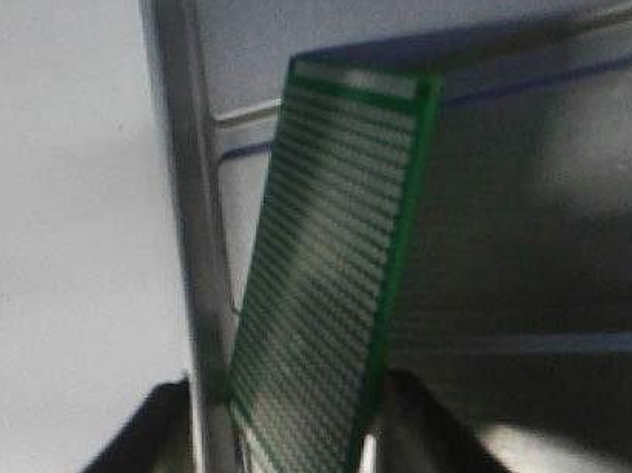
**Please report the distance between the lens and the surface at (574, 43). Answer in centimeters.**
Roughly 12.8 centimeters

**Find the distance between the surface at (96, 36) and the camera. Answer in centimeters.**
Roughly 19.8 centimeters

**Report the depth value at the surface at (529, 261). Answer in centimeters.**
Roughly 13.4 centimeters

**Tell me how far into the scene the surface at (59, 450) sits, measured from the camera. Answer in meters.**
Roughly 0.216 meters

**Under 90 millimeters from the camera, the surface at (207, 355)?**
No

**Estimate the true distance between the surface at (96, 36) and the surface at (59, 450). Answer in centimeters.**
Roughly 11.7 centimeters

